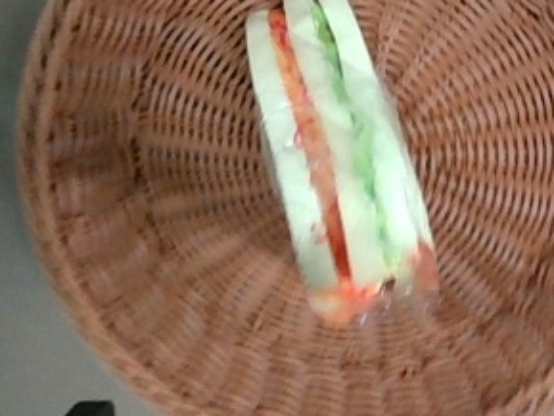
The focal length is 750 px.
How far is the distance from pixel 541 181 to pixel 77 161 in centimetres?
22.0

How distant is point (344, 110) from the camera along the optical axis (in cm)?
29.1

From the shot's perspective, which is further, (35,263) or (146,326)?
(35,263)

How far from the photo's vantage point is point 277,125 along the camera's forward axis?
0.979 feet

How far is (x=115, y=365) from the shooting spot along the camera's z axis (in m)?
0.36

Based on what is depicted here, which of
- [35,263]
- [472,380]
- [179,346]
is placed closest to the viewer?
[472,380]

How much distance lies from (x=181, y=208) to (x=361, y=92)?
0.13 meters

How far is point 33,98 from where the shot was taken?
343mm

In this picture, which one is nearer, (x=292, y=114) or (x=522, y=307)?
(x=292, y=114)

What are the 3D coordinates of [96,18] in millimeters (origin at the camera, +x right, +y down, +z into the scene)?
(-78, -84, 341)

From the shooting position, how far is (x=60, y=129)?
1.159 feet

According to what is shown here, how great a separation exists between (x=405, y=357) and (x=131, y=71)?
0.642 feet

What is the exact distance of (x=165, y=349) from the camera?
0.38 m

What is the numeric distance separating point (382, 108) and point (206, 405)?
0.559ft

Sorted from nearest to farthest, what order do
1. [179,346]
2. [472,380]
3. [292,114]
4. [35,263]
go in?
1. [292,114]
2. [472,380]
3. [179,346]
4. [35,263]

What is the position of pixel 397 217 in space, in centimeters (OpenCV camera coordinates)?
(4.3, 0.3, 26.3)

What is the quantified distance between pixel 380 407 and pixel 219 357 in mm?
84

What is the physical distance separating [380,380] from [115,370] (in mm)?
127

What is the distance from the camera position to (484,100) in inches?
13.54

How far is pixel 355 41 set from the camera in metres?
0.31

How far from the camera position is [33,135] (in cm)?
35.1

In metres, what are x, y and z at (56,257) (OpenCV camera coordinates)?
(-0.098, 0.022, 0.357)
